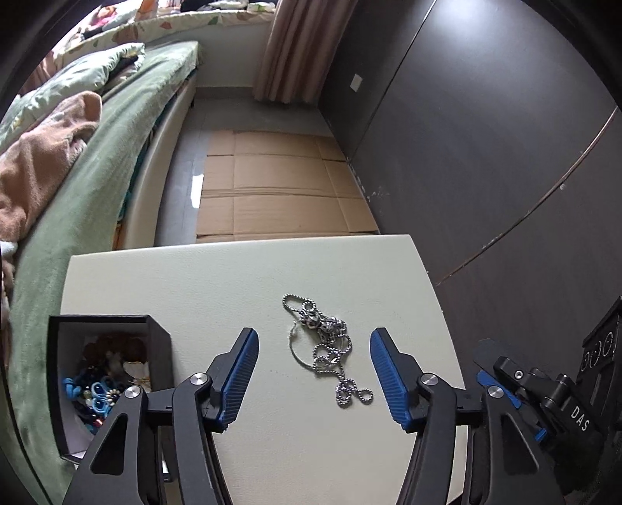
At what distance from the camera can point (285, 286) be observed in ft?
0.754

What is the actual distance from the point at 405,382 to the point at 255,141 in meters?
1.192

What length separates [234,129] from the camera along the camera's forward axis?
3.378 feet

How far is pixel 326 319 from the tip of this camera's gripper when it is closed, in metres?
0.087

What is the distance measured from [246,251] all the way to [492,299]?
583 millimetres

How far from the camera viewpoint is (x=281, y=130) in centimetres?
111.3

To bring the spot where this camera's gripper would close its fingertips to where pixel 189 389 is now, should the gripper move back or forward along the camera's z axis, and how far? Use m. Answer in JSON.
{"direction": "back", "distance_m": 0.062}

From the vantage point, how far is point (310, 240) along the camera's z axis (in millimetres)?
263

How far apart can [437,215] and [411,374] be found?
68.6 centimetres

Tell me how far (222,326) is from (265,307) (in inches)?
1.70

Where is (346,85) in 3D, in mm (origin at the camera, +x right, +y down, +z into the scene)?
(178, -994, 995)

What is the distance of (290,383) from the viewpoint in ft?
0.620

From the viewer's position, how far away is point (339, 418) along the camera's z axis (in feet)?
0.600

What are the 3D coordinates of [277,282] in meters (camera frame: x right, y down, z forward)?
(-0.034, 0.012, 0.229)

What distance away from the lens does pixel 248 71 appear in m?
1.055

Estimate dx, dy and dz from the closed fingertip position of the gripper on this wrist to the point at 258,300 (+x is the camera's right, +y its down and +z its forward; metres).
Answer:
(-0.050, -0.007, 0.086)

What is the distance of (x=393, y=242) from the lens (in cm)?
29.4

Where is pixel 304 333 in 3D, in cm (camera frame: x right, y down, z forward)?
(-0.7, 5.7, 21.4)

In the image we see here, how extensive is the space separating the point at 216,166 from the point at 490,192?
977 mm

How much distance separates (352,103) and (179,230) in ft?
3.269

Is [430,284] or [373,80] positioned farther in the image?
[373,80]

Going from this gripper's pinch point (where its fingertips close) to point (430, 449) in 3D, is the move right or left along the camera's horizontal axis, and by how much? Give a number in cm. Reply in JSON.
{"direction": "right", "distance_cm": 3.2}

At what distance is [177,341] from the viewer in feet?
0.580

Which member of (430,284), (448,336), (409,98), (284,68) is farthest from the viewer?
(284,68)

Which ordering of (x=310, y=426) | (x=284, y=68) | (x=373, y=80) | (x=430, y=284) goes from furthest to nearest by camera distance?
(x=284, y=68)
(x=373, y=80)
(x=430, y=284)
(x=310, y=426)

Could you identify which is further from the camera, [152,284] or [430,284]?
[430,284]

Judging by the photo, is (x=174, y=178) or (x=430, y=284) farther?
(x=174, y=178)
